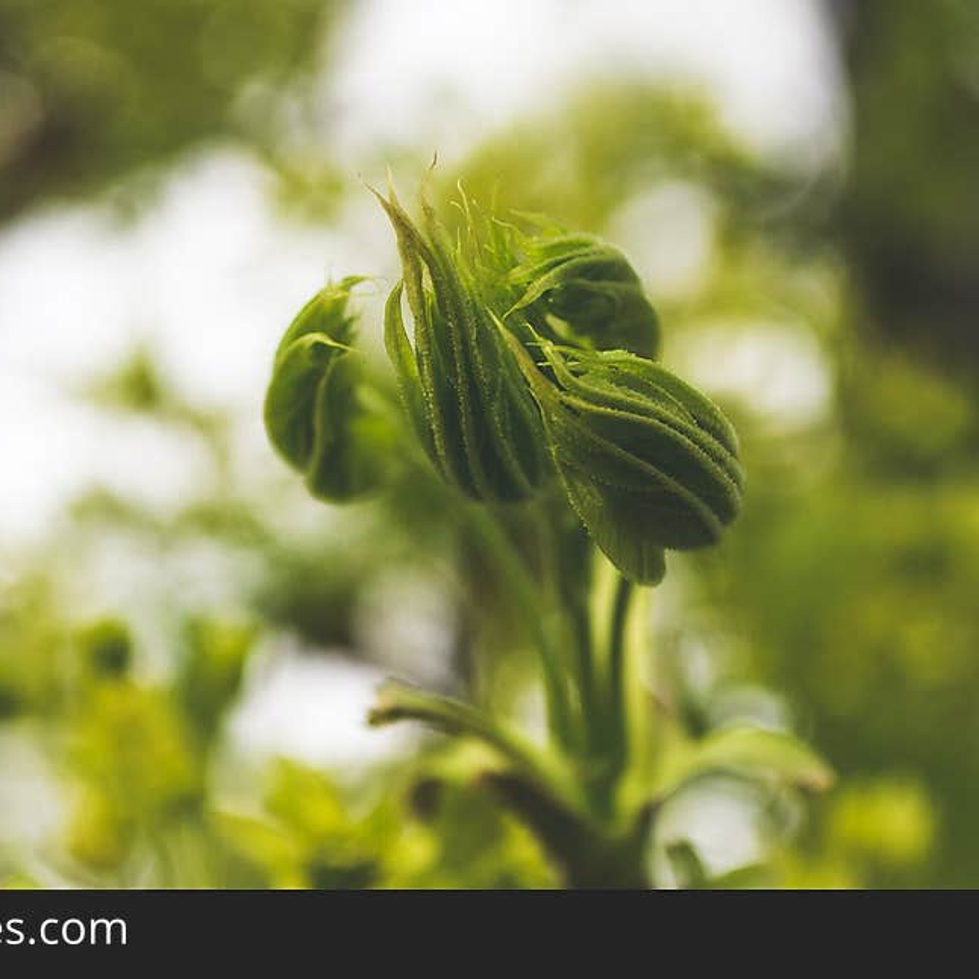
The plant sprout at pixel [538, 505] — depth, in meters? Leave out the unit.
0.245

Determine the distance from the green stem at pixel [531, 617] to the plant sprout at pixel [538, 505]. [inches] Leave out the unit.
0.7

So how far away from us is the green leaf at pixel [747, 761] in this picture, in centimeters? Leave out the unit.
26.0

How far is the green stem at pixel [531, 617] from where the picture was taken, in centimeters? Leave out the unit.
25.4

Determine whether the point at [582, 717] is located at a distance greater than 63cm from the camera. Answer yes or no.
No

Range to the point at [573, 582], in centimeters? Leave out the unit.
25.0

